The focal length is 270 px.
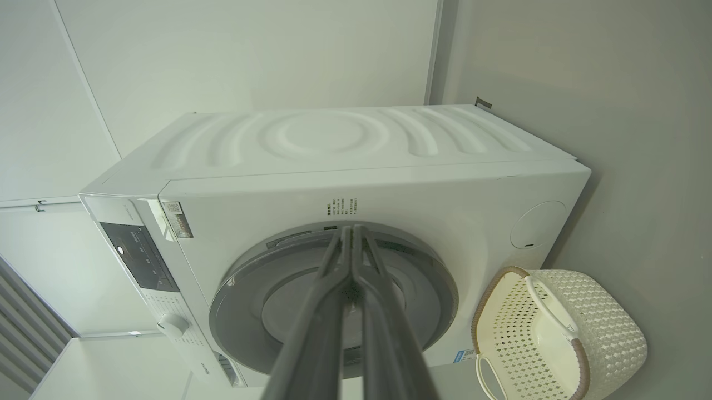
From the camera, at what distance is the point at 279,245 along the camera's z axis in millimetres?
351
